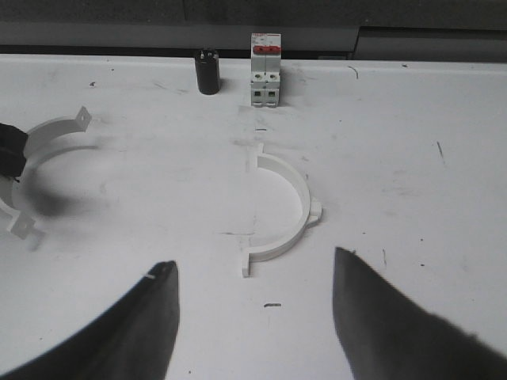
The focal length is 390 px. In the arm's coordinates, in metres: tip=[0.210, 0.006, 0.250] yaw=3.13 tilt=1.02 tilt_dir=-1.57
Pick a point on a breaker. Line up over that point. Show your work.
Breaker: pixel (266, 70)
Going straight down, the gripper lands: below the image
Offset right in the image ≈ 0.010 m
Offset up in the image ≈ 0.344 m
Image right, in the arm's axes = (cos(yaw), sin(yaw)) = (cos(3.13), sin(3.13)) = (-1.000, 0.012)
Image up, in the arm's axes = (-sin(yaw), cos(yaw)) = (-0.012, -1.000)
Move = offset right · image right + offset up · image up = 0.010 · (-1.000, 0.012) + 0.344 · (-0.012, -1.000) = (-0.014, -0.344) m
New position = tip + move = (0.210, 0.006) + (-0.014, -0.344) = (0.196, -0.338) m
Length of the move = √((-0.014)² + (-0.344)²) = 0.344 m
Already lined up (within 0.02 m)? 0.344 ≥ 0.02, so no
